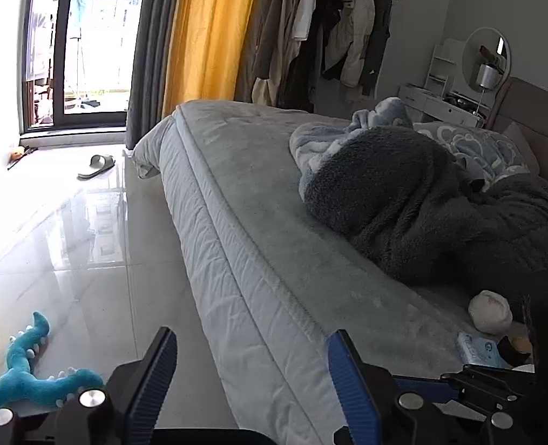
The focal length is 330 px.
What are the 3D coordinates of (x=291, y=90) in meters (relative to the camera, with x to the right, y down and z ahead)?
(0.107, -0.743, 1.767)

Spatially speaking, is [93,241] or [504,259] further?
[93,241]

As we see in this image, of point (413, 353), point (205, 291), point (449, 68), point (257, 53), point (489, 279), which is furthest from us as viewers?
point (449, 68)

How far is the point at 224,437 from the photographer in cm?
33.0

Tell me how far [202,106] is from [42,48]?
147.0 centimetres

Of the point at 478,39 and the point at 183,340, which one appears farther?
the point at 478,39

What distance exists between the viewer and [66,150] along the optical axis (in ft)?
5.380

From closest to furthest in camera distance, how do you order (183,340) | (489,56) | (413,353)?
(413,353)
(183,340)
(489,56)

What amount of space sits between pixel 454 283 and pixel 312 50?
1629 millimetres

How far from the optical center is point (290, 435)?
30.0 centimetres

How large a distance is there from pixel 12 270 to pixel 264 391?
36.69 inches

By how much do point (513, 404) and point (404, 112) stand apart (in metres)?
0.729

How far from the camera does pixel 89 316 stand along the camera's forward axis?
2.463ft

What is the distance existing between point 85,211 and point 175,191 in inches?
23.29

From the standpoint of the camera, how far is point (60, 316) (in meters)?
0.719

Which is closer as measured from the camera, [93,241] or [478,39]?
[93,241]

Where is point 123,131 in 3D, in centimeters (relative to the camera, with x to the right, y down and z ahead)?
(-92.1, -58.4, 187.0)

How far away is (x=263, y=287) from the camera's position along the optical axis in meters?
0.405

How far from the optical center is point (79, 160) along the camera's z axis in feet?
5.084

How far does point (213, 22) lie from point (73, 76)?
0.967m

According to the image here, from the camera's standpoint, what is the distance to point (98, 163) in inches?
58.65

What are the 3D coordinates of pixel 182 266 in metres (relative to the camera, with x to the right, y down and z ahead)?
(-0.286, 0.136, 1.012)

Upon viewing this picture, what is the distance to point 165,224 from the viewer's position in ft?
3.901
